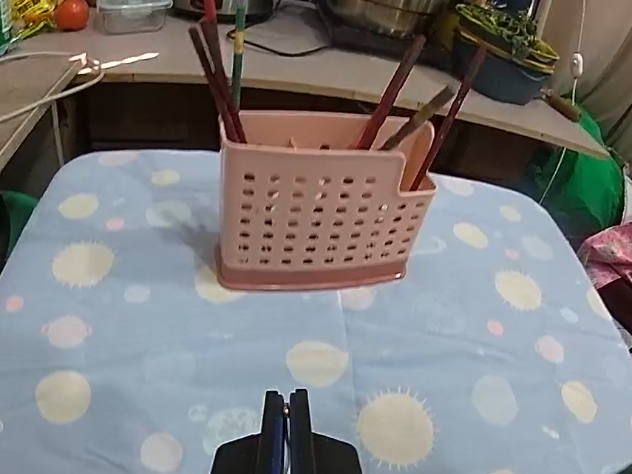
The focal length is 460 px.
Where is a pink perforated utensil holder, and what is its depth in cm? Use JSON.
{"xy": [312, 213], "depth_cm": 35.7}
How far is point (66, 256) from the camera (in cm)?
40.5
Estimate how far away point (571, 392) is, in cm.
36.7
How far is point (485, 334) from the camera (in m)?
0.404
